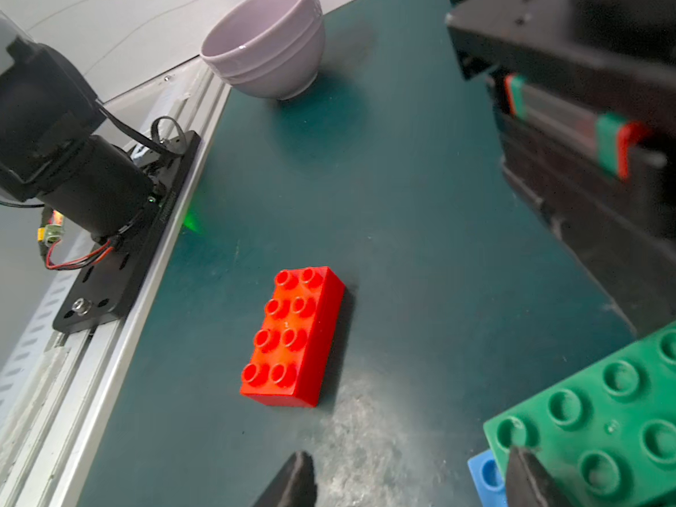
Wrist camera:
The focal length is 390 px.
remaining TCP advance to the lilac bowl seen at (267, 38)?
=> 30 cm forward.
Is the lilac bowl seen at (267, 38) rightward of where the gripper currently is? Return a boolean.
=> False
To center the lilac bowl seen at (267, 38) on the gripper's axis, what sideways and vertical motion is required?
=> 11 cm left and 10 cm up.
